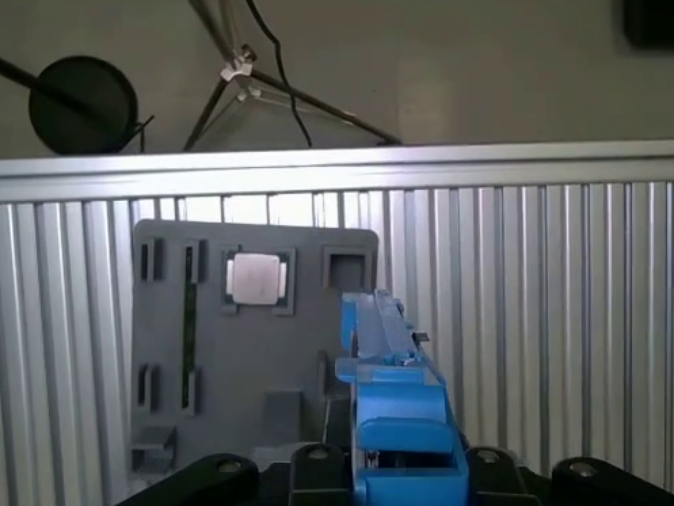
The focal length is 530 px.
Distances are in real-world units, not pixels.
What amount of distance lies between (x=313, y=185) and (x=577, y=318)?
0.267 metres

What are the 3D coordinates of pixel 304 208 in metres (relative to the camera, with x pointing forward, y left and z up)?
(0.462, 0.028, 0.039)

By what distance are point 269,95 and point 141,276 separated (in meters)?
0.843

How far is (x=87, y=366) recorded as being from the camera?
46.2cm

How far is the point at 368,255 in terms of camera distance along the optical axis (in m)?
0.444

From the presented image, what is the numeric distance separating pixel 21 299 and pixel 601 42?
1357mm

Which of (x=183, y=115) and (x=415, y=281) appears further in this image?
(x=183, y=115)

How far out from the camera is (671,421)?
1.617 ft

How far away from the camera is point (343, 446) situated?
0.108 m

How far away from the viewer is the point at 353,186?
0.462 metres

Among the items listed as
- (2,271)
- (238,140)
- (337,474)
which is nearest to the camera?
(337,474)

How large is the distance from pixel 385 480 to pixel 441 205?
392 mm

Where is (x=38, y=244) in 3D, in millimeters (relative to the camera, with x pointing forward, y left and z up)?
(454, 255, 7)

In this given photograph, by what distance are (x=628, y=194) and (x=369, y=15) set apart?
3.089ft

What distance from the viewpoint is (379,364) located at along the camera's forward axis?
0.406 feet

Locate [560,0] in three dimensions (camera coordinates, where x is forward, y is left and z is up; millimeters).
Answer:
(1272, -546, 615)

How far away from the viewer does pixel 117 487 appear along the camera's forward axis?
1.543 feet

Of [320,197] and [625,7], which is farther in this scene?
[625,7]

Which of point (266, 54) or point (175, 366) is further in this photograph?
point (266, 54)

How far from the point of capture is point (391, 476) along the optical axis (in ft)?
0.307

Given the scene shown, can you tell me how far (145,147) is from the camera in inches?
48.92

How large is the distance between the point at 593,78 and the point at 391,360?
139.0 centimetres

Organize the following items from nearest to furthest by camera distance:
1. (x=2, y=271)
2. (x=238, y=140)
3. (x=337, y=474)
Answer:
(x=337, y=474), (x=2, y=271), (x=238, y=140)
